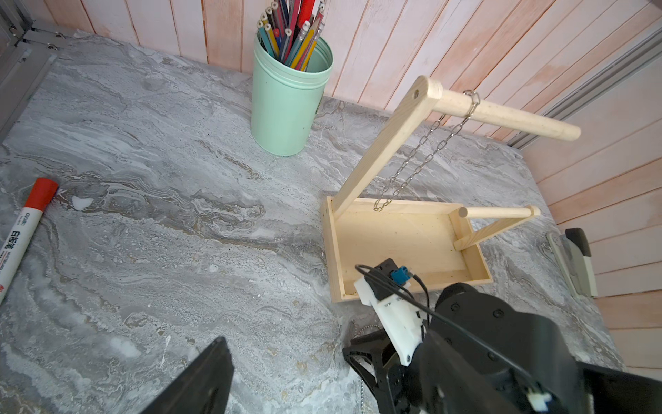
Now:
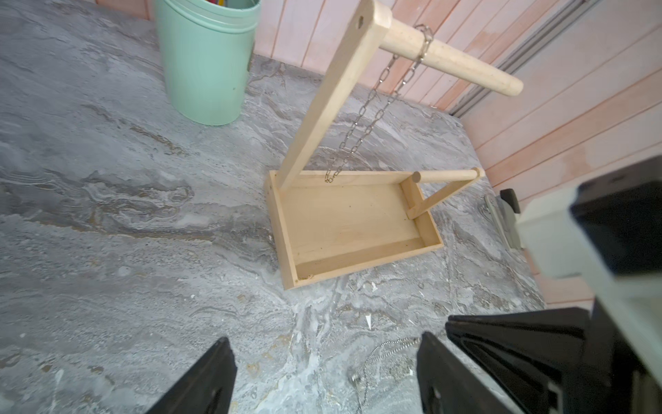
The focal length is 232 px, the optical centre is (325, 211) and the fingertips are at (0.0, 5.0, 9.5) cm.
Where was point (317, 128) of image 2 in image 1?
[373, 166]
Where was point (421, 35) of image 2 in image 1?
[469, 99]
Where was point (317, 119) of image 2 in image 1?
[374, 160]
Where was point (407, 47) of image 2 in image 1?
[456, 109]
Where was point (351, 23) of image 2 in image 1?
[408, 93]
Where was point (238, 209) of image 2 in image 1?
[297, 227]
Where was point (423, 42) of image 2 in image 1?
[470, 105]
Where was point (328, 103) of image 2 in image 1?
[385, 149]
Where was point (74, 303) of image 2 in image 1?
[180, 288]
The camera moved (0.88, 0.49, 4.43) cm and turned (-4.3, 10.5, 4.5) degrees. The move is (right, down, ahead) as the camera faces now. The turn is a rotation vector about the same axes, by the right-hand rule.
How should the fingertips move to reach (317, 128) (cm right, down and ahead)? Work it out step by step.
Match in image 1: (373, 166)
Lens distortion: small, but non-square pixels can throw off triangulation
Depth ≈ 21.5 cm
Right of the camera ≈ -0.8 cm
Down from the camera ≈ -7.2 cm
From the fingertips = (right, down, depth) − fingertips = (-0.8, -7.2, 21.5) − (0.0, 5.0, 9.5) = (-0.8, -12.2, 12.0) cm
Between the fingers? no
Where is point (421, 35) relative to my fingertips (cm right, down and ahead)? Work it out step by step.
Match in image 1: (469, 99)
Lens distortion: small
Without the rotation = (469, 99) rotated by (4.3, -10.5, -4.5) degrees = (411, 79)
Disparity in y = 79 − 35 = 44 px
Pixels from centre = 79 − 211 = -132 px
Depth = (focal length × move down − pixels from centre × move ahead) / disparity = (232 × 0.49 − (-132) × 4.43) / 44 = (113.68 − (-584.76)) / 44 = 698.44 / 44 = 15.9 cm
Right of the camera ≈ 6.6 cm
Down from the camera ≈ -11.3 cm
From the fingertips = (right, down, depth) − fingertips = (6.6, -11.3, 15.9) − (0.0, 5.0, 9.5) = (6.6, -16.3, 6.4) cm
Between the fingers? no
